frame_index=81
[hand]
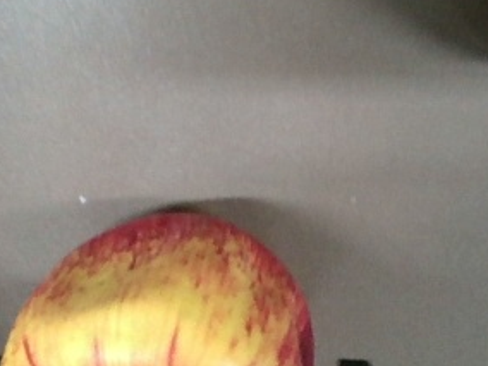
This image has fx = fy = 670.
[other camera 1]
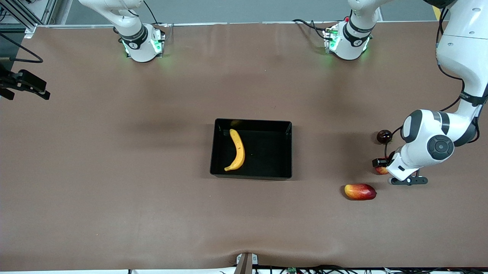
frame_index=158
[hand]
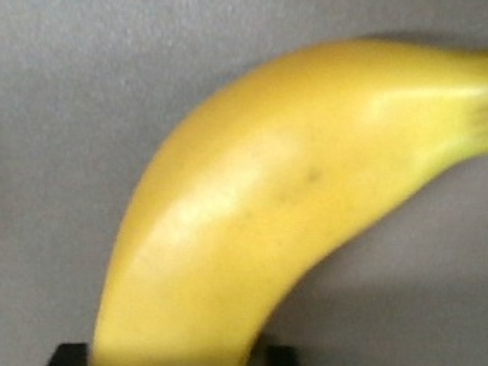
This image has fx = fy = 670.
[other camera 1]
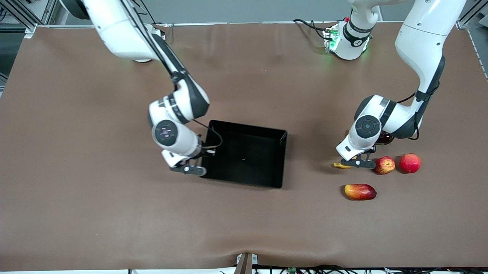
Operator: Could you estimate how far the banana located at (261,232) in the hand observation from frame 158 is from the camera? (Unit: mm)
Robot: It's about 116 mm away.
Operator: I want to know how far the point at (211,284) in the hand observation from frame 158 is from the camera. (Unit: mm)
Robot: Roughly 119 mm from the viewpoint.
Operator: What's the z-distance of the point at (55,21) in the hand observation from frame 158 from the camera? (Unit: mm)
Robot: The depth is 151 mm.
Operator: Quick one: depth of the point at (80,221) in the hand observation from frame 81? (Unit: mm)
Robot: 178 mm from the camera.
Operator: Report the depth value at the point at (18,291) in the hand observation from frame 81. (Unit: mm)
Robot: It's about 185 mm away.
